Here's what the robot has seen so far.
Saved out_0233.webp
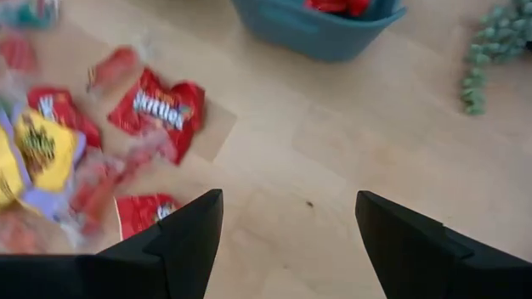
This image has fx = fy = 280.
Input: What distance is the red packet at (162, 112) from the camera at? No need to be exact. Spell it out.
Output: Two hundred thirty-seven millimetres
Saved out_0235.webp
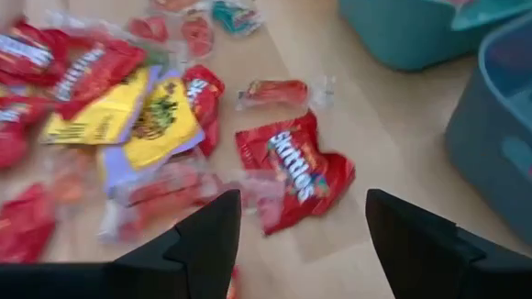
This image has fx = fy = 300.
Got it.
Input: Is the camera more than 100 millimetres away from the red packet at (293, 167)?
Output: Yes
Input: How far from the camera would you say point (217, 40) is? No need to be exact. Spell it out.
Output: Two hundred eighty-two millimetres
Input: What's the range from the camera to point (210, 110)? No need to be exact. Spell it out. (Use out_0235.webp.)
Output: Two hundred twenty-seven millimetres
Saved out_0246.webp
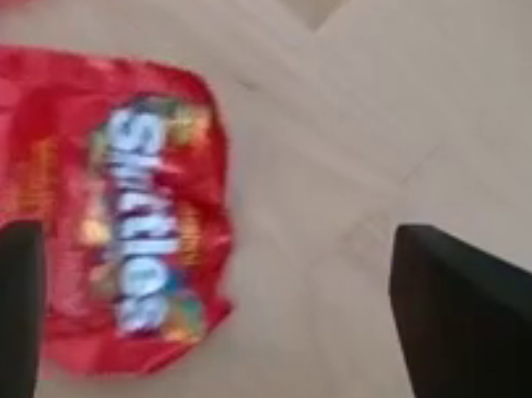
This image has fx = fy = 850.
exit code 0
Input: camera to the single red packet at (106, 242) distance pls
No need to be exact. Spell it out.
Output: One hundred ninety-nine millimetres
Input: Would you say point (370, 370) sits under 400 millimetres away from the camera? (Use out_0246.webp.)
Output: Yes
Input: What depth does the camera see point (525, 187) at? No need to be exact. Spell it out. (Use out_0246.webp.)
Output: Two hundred thirty-one millimetres
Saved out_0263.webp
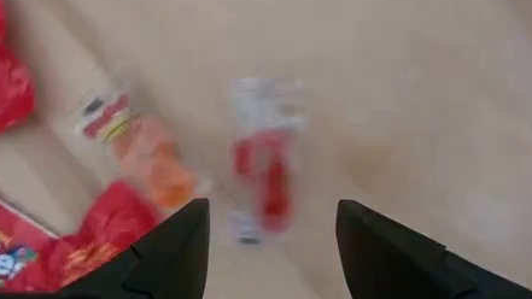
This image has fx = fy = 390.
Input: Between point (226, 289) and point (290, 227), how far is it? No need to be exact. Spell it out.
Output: Forty-four millimetres
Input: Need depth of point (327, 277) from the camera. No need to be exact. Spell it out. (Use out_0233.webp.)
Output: Two hundred twenty-one millimetres
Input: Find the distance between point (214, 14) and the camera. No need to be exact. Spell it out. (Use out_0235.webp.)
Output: Two hundred ninety-five millimetres
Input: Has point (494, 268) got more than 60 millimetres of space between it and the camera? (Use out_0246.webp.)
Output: Yes
